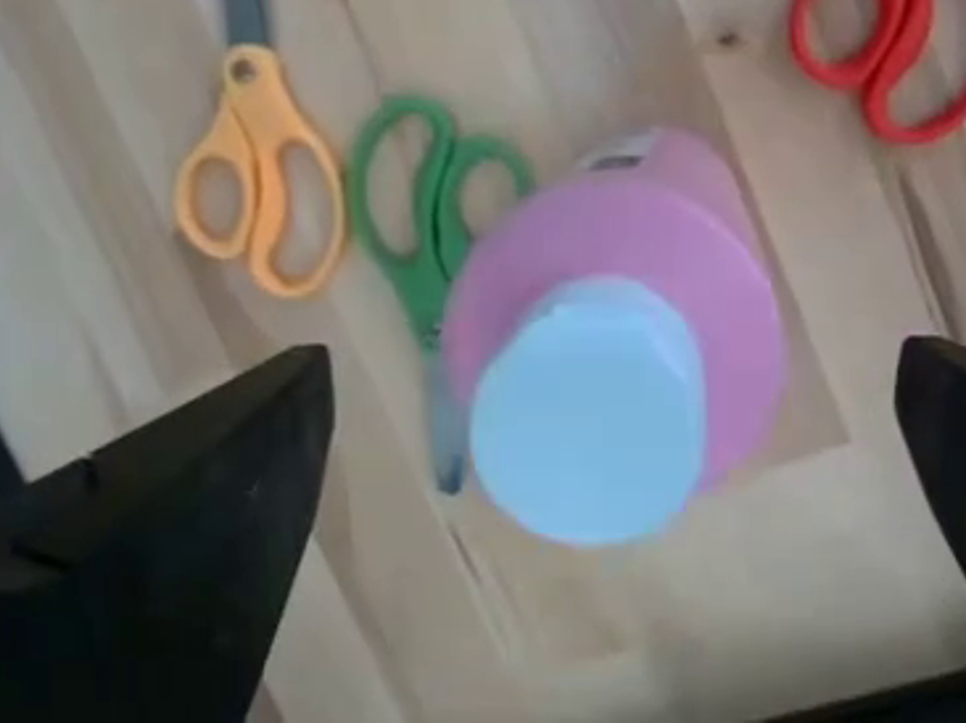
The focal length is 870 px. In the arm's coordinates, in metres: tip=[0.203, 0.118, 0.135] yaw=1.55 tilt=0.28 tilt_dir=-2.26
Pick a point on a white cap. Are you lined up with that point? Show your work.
White cap: at (589, 415)
Where the gripper would land: (642, 395)
Offset right in the picture ≈ -0.005 m
Offset up in the picture ≈ 0.000 m
Picture right, in the arm's axes = (cos(yaw), sin(yaw)) = (cos(1.55), sin(1.55)) = (0.021, 1.000)
Picture up, in the arm's axes = (-sin(yaw), cos(yaw)) = (-1.000, 0.021)
Move = offset right × picture right + offset up × picture up = -0.005 × (0.021, 1.000) + 0.000 × (-1.000, 0.021) = (0.000, -0.005) m
Target = tip + move = (0.203, 0.118) + (0.000, -0.005) = (0.203, 0.113) m
Distance to move = √(0.000² + (-0.005)²) = 0.005 m
Lined up (within 0.02 m)? 0.005 < 0.02, so yes
